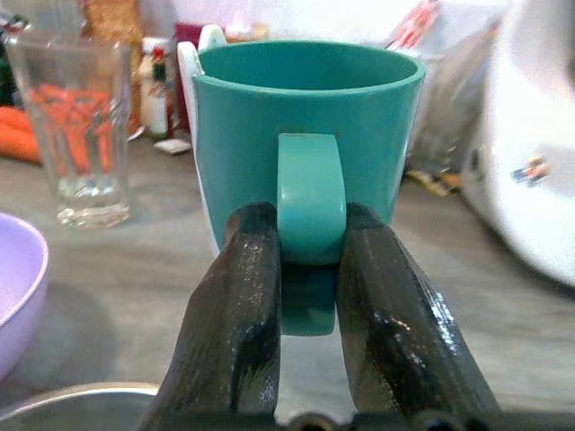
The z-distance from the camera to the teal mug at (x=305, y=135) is 0.095 m.
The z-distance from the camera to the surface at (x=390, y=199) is 0.129 m.
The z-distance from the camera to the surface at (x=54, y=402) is 0.142 m.
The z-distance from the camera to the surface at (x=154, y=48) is 0.498 m.
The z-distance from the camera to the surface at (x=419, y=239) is 0.354 m.
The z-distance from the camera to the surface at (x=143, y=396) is 0.148 m.
